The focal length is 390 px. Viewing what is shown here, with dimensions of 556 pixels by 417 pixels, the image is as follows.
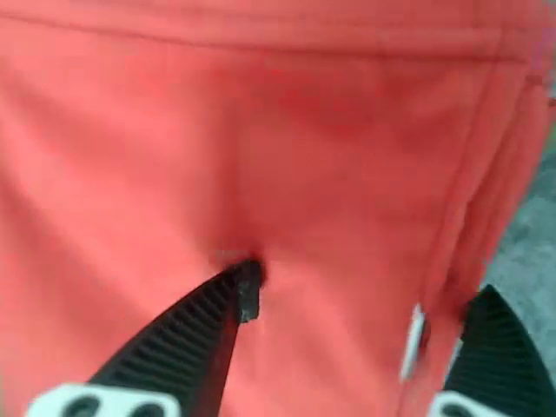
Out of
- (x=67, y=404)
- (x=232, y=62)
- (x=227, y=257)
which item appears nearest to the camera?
(x=67, y=404)

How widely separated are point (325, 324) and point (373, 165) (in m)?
0.06

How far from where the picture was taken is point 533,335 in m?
0.13

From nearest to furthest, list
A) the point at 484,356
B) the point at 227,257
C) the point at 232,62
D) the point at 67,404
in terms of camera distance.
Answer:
the point at 67,404 < the point at 484,356 < the point at 232,62 < the point at 227,257

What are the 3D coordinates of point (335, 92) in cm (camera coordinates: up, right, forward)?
(3.2, 1.3, 10.7)

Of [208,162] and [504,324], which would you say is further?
[208,162]

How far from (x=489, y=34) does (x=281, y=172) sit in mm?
64

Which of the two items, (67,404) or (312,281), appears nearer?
(67,404)

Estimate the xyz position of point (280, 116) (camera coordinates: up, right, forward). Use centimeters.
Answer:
(2.6, -0.2, 11.2)

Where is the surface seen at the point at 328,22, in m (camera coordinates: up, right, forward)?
(0.048, 0.011, 0.102)

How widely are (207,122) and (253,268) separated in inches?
1.89

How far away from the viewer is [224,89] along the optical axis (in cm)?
11.3

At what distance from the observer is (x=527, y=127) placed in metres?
0.10

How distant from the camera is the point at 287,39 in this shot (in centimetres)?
10.5

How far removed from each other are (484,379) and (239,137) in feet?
0.28

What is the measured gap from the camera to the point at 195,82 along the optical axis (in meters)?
0.11

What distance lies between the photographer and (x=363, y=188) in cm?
11.5

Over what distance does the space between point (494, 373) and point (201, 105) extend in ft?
0.33

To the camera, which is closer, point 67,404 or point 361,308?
point 67,404

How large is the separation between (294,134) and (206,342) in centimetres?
6.1

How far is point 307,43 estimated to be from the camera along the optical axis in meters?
0.10

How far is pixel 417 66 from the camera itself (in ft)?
0.33

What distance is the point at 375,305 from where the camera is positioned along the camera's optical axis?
0.13 meters
